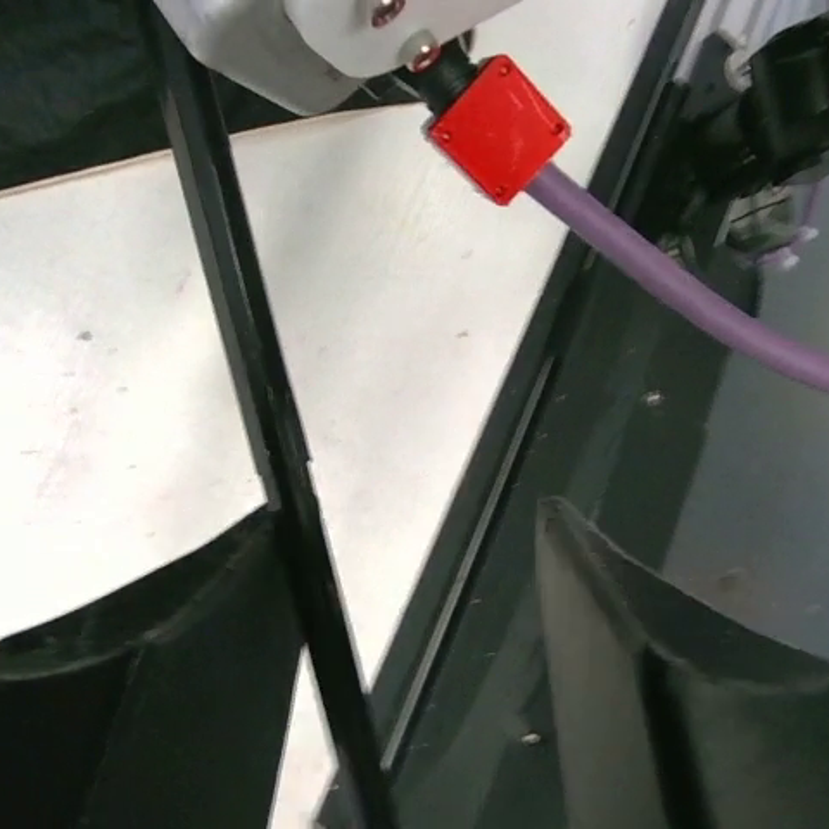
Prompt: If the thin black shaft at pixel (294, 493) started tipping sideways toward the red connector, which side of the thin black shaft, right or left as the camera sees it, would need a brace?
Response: right

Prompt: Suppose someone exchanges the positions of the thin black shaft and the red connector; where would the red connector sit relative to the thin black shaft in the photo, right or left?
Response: left

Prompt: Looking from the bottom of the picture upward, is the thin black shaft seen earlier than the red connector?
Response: yes

